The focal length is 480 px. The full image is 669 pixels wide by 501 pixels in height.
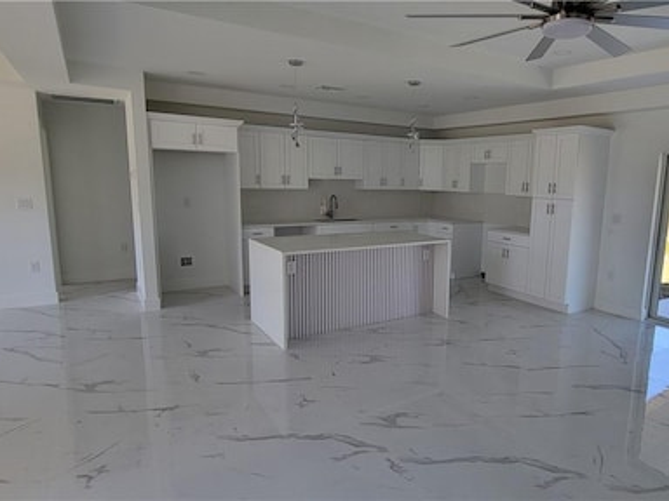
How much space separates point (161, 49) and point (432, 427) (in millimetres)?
3609

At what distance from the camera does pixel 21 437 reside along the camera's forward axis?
3.03 m

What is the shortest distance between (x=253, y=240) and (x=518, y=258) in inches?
124

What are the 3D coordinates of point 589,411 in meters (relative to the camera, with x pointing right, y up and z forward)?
(1.70, -1.08, 2.95)

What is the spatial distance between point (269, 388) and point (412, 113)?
520 cm

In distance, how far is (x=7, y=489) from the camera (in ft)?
8.41

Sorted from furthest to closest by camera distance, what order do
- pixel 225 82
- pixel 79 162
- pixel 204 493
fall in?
pixel 79 162
pixel 225 82
pixel 204 493

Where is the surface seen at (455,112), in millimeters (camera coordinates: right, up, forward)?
(1836, 2087, 7008)

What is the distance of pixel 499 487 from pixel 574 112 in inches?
175

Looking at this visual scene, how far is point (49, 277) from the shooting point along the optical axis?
5.81 metres

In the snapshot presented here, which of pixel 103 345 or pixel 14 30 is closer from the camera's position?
pixel 14 30

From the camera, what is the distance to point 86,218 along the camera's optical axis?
6.90 m

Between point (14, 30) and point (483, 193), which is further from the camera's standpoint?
point (483, 193)

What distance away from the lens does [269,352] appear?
4.20m

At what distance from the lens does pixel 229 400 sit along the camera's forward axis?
132 inches

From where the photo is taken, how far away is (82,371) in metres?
3.94

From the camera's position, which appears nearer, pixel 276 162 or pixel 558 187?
pixel 558 187

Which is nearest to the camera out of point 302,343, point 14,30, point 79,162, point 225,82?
point 14,30

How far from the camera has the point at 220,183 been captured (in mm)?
6480

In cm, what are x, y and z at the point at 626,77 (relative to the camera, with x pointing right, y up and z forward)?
(269, 161, 404)

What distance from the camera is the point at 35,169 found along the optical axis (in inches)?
219

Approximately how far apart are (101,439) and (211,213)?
3.88 meters

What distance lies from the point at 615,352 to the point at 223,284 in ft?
15.8
